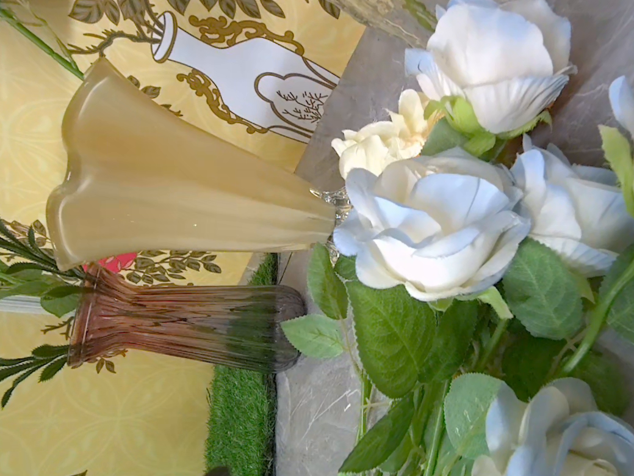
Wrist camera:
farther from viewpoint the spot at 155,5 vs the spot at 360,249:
the spot at 155,5
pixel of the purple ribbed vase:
189,324
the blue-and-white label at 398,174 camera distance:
no blue-and-white label in view
